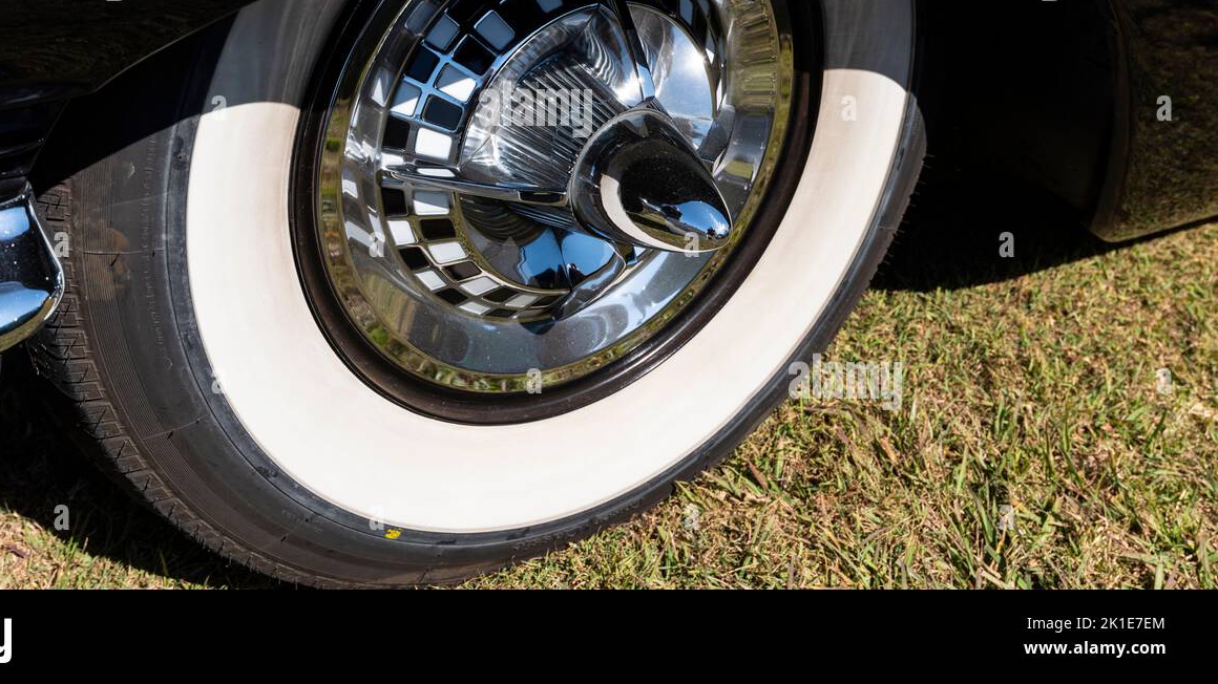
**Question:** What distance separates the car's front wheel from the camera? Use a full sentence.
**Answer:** The camera sees the car's front wheel at a depth of 1.34 metres.

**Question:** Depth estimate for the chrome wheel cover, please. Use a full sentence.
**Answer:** The distance between the lens and the chrome wheel cover is 1.30 metres.

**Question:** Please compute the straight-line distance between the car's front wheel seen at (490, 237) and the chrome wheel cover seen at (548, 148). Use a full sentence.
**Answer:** The distance from the car's front wheel seen at (490, 237) to the chrome wheel cover seen at (548, 148) is 0.09 metres.

